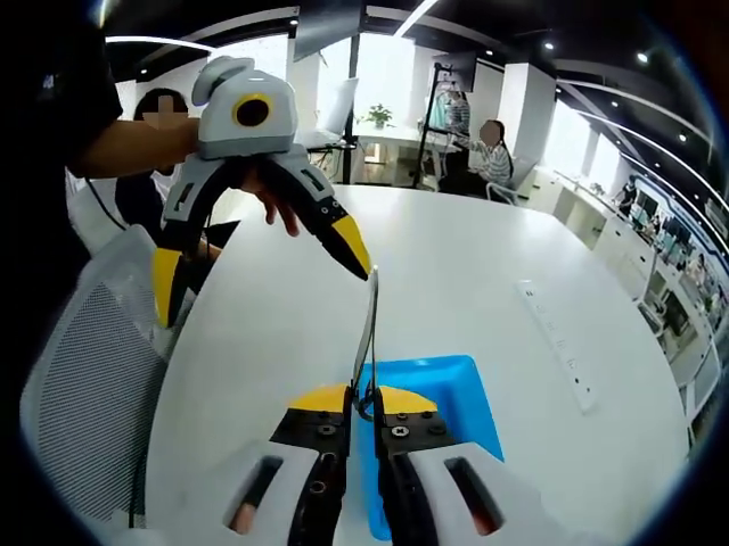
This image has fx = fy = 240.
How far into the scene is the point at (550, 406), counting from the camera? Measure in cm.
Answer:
22.0 cm or so.
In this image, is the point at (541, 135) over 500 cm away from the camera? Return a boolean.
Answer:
False
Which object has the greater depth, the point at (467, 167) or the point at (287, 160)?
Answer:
I'd go with the point at (467, 167).
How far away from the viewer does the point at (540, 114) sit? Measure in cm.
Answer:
Roughly 249.2 cm.
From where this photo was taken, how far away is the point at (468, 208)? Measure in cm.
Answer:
Around 67.7 cm.
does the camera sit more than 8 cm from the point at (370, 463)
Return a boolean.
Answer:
True
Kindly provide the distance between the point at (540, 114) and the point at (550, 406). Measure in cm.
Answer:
Estimated: 455.3 cm.
